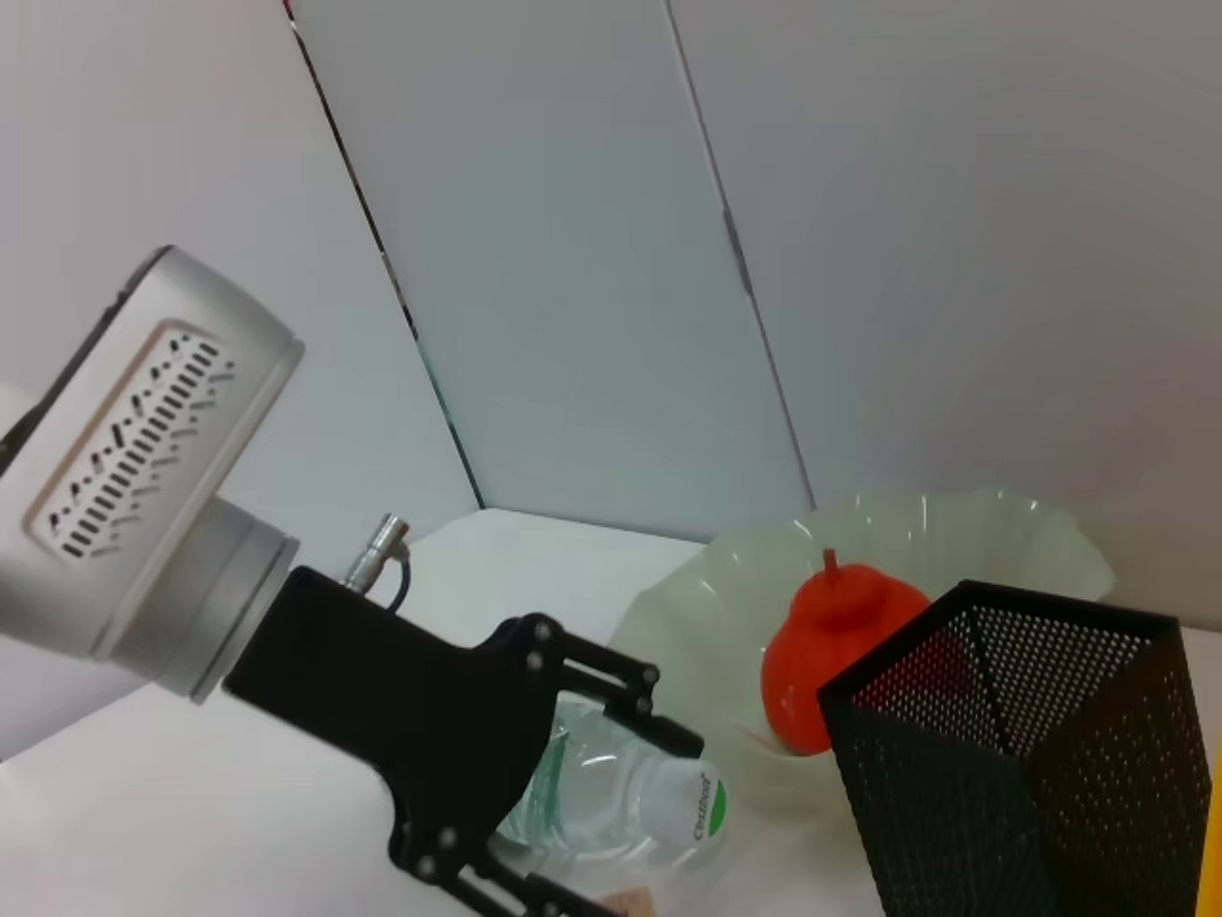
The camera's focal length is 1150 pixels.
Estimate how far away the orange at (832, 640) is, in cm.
50.0
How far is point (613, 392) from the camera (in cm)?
77.7
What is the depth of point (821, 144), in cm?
55.1
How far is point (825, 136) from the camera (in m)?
0.547
